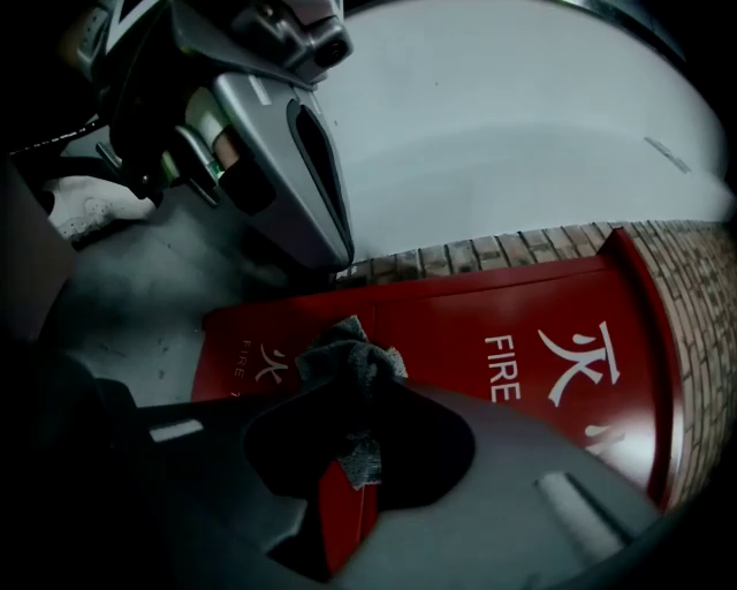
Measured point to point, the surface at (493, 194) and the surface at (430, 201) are 124 mm apart.
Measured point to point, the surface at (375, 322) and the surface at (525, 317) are 108 mm apart.
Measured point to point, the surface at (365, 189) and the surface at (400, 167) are 72 mm apart.
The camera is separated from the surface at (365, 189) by 294 mm.
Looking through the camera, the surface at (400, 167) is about 261 mm away.
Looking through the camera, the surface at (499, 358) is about 88 mm away.
